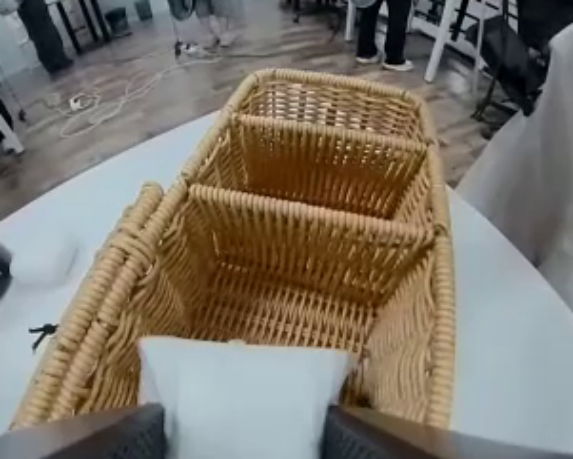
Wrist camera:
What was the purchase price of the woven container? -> The price cannot be determined from the photo.
From the camera's point of view, is the point at 419,366 more than 18 centimetres away? Answer yes or no. -> No.
Note to self: check how much farther the point at 448,52 is from the camera than the point at 179,80. -> About 64.5 centimetres.
For this image, determine the depth of the point at 248,395. -> About 9.0 centimetres.
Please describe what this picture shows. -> A divided wicker basket stands on a white table, with a white object held by a gripper in the foreground and people's legs, cables and a wooden-looking floor in the background.
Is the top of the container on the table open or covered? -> The top of the container is open.
